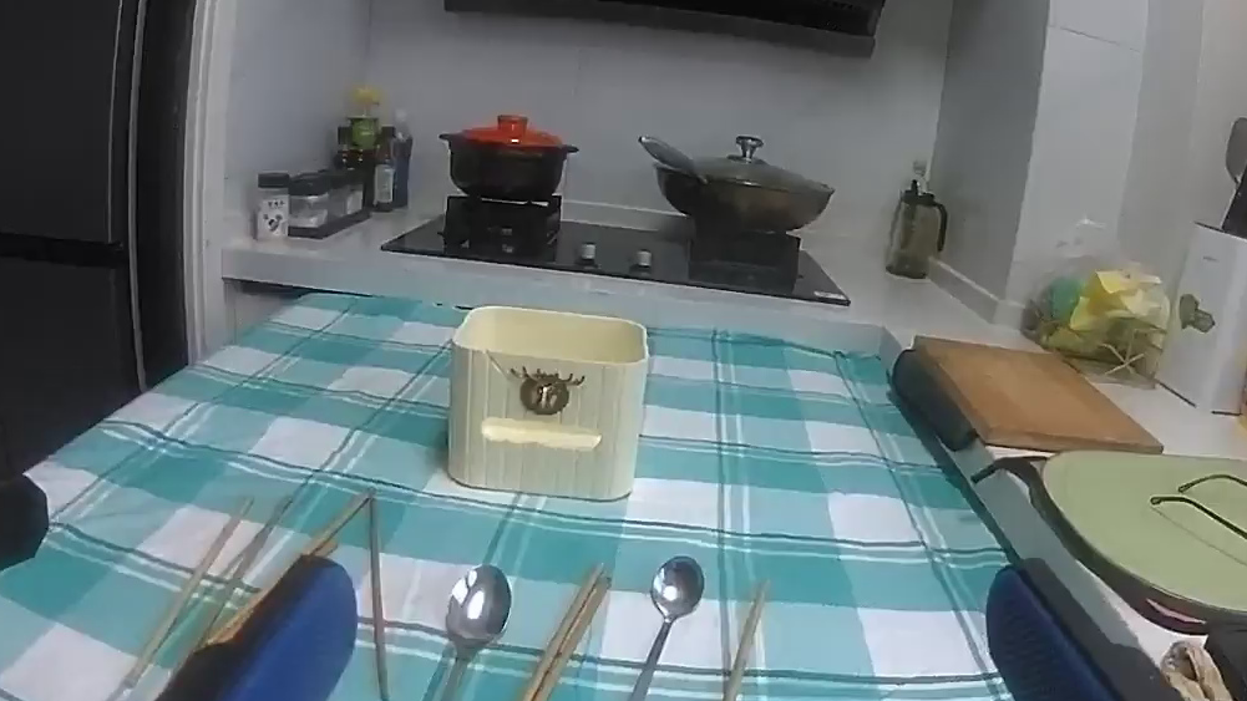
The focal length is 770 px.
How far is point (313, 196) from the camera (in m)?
1.16
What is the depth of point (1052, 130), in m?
1.07
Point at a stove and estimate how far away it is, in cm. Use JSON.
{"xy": [477, 228], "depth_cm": 127.9}
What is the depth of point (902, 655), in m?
0.47
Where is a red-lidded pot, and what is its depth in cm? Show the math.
Location: (497, 159)
Edge pixels: (450, 153), (565, 160)
Span in the image = √((565 - 450)² + (160 - 153)²) = 115 px
Actual span ≈ 20.0 cm
Depth = focal length · actual span / span in the image = 770 · 20.0 / 115 = 133.9 cm
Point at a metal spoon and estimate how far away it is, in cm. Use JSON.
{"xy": [477, 610], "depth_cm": 44.3}
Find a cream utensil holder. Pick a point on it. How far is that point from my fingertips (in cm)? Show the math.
Where the fingertips would meet: at (674, 544), depth ≈ 12.9 cm
Cream utensil holder: at (546, 407), depth ≈ 59.9 cm
Forward = object depth - fingertip depth = 59.9 - 12.9 = 47.0 cm
Right of the fingertips ≈ -9.7 cm
Down from the fingertips ≈ 2.2 cm
Straight-line distance = √(forward² + right² + down²) = √(47.0² + (-9.7)² + 2.2²) = 48.0 cm
